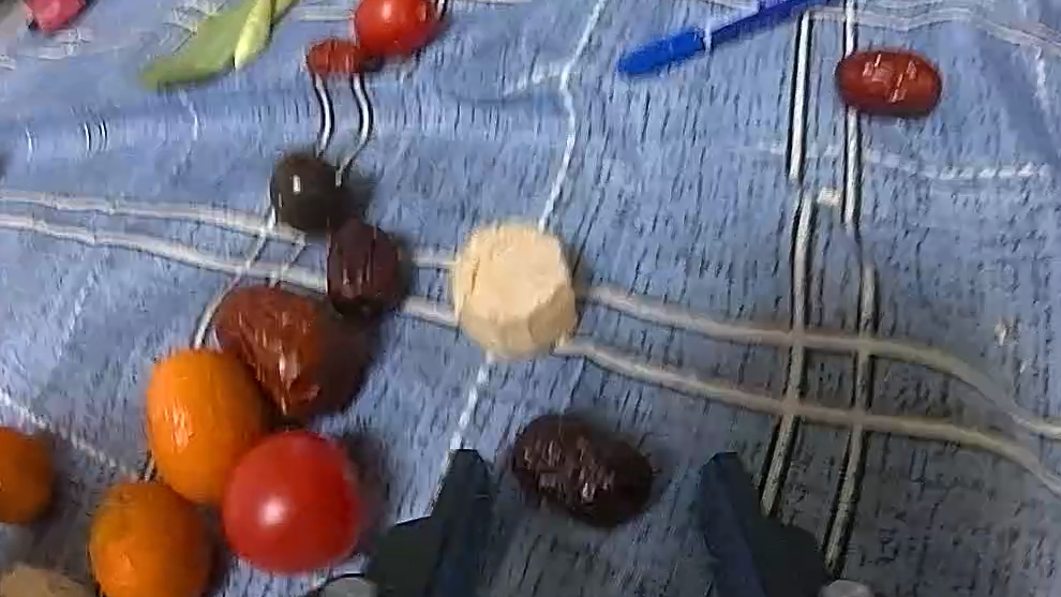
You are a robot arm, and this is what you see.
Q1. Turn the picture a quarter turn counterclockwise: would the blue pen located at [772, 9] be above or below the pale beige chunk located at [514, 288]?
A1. Above

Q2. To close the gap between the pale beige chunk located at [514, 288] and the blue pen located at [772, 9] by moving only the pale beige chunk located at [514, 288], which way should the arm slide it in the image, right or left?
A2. Right

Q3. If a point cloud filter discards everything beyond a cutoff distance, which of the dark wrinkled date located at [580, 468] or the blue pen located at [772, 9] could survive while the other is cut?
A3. The dark wrinkled date

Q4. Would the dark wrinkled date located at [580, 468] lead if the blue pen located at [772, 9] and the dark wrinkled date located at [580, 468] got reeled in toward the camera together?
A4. Yes

